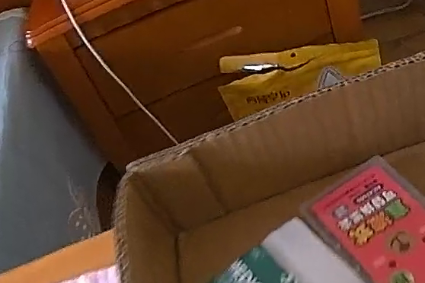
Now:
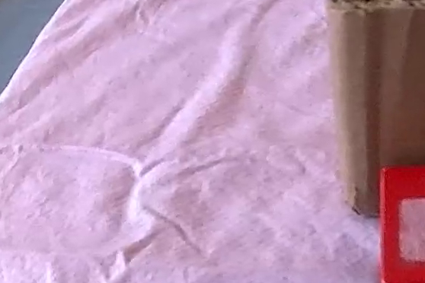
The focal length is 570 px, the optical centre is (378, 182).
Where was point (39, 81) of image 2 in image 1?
out of view
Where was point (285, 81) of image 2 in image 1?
out of view
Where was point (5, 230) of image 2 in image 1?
out of view
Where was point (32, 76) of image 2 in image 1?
out of view
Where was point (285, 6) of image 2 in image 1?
out of view
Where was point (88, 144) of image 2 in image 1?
out of view
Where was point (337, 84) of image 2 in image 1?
out of view
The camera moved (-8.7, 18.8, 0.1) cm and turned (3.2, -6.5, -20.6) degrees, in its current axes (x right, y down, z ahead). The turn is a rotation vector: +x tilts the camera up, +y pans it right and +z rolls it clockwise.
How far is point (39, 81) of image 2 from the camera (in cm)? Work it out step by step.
In image 1: out of view, so can't triangulate
Depth by eye ≈ 23.1 cm
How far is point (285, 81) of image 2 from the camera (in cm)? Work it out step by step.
In image 1: out of view, so can't triangulate
Depth by eye ≈ 22.8 cm
